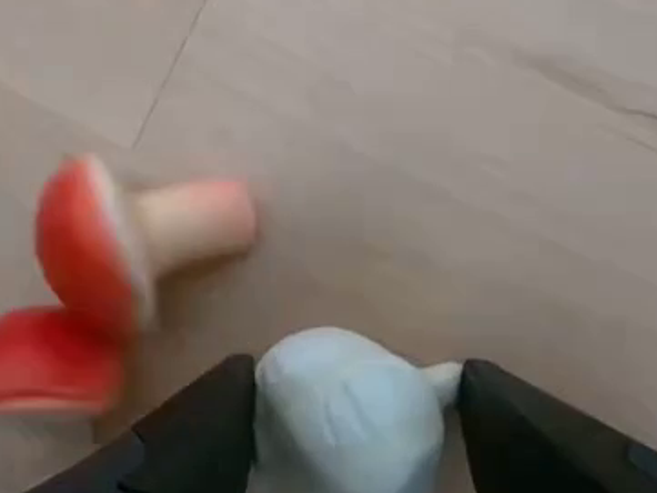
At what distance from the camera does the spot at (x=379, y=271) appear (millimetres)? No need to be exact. 111 millimeters.
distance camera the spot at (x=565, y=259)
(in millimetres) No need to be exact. 111 millimeters.
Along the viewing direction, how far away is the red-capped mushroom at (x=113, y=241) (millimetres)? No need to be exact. 85 millimeters.
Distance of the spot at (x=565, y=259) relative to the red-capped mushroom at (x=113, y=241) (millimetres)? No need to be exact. 80 millimeters.
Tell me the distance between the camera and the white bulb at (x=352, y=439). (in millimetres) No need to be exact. 88 millimeters.
